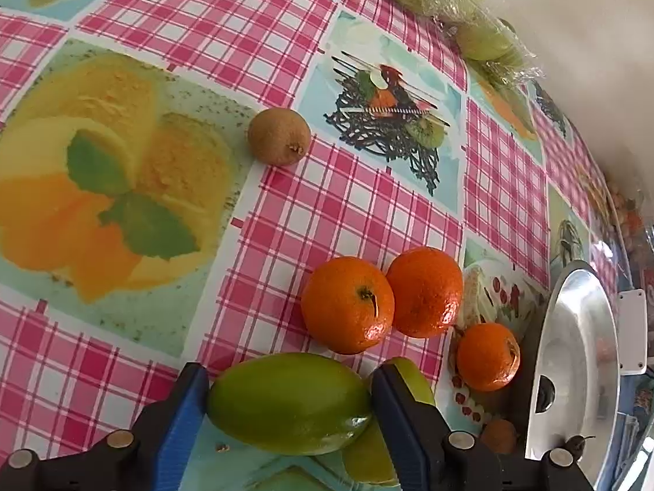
**If detections are sorted by top-left-origin y in ascending order, which comes first, the mandarin located at (346,303) or the green mango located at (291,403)?**
The mandarin.

**If something struck the steel bowl located at (569,371) on its right as seen in the photo, would the steel bowl located at (569,371) move toward the middle or the edge of the frame?**
The middle.

**Scanning the photo from top to bottom, do you reach the mandarin located at (346,303) after the green mango?**
No.

